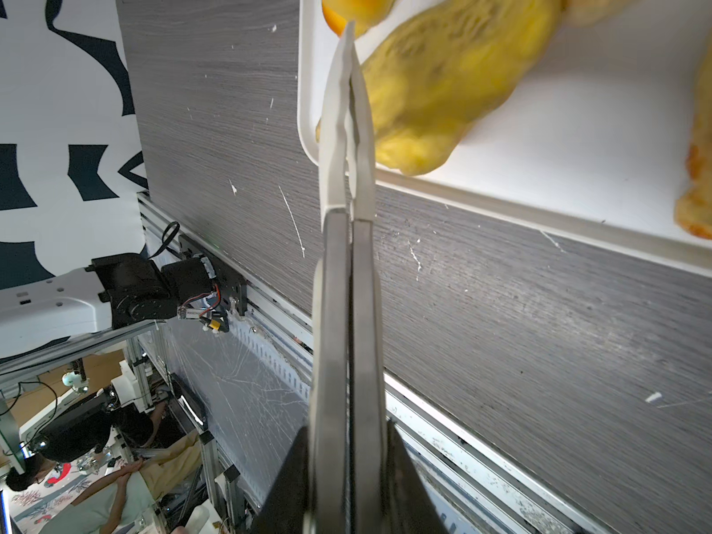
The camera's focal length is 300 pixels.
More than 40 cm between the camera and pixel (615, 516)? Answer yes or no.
No
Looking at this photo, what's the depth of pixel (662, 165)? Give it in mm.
About 142 mm
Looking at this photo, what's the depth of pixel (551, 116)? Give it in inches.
About 6.4 in
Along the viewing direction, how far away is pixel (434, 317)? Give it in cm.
About 24.3 cm
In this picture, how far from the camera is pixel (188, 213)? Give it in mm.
About 493 mm
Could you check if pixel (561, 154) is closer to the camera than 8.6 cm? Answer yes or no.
No
